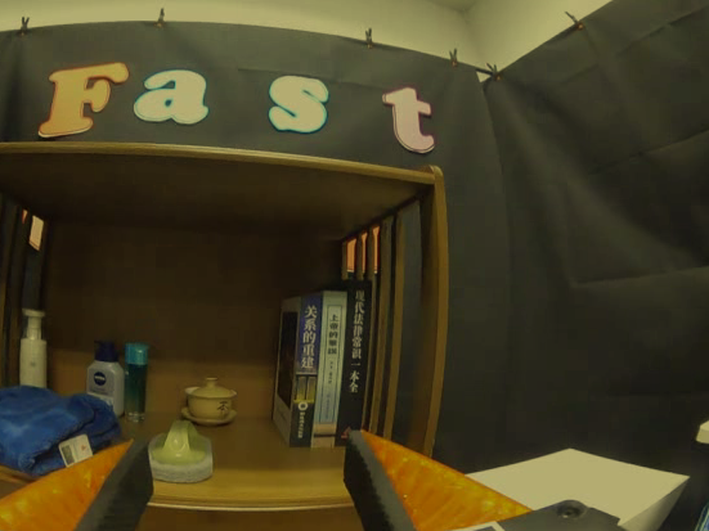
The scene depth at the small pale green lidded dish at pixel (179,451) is 38.3 centimetres.
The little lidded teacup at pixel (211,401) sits 60.7 centimetres from the camera.
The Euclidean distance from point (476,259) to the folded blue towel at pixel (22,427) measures 138.0 centimetres.
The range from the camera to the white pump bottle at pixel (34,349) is 51.2 centimetres.
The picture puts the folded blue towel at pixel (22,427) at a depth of 29.7 centimetres.
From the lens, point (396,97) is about 158.1 centimetres away.
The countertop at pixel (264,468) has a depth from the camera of 45.5 centimetres.
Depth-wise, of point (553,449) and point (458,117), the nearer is point (553,449).
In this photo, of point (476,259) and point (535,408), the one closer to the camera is point (535,408).
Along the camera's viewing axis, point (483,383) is 132.4 centimetres out.
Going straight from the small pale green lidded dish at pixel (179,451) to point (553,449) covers 120.0 centimetres.
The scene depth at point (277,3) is 198.0 centimetres.
